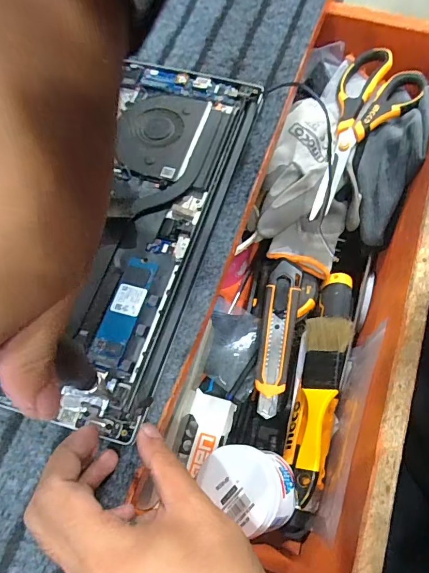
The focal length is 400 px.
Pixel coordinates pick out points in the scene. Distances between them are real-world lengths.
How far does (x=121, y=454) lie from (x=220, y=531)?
0.094 metres

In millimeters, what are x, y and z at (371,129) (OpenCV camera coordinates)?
(171, -160, 456)

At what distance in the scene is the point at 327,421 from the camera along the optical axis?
0.370 metres

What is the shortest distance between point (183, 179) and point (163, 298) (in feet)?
0.344

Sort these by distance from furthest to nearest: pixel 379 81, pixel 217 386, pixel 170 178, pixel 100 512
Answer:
pixel 379 81, pixel 217 386, pixel 170 178, pixel 100 512

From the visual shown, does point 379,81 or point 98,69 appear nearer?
point 98,69

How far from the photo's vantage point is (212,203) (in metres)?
0.338

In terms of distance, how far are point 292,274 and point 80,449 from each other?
11.84 inches

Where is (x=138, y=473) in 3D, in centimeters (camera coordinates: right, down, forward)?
(-5.0, 12.4, 24.4)

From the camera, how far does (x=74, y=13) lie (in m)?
0.086

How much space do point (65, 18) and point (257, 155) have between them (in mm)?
298

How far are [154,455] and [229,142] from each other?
0.868 ft

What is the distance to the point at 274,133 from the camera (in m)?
0.381

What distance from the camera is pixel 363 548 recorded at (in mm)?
214

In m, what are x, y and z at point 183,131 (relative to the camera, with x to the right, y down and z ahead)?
(-0.024, -0.126, 0.378)

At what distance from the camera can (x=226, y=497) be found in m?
0.309

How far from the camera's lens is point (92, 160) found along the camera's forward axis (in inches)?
4.00

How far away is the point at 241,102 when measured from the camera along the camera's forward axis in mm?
381

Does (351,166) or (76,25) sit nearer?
(76,25)

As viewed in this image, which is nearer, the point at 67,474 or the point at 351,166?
the point at 67,474

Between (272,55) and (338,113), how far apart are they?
101mm

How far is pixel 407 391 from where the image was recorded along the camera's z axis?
0.262 meters

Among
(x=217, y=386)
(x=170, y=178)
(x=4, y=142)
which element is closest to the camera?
(x=4, y=142)
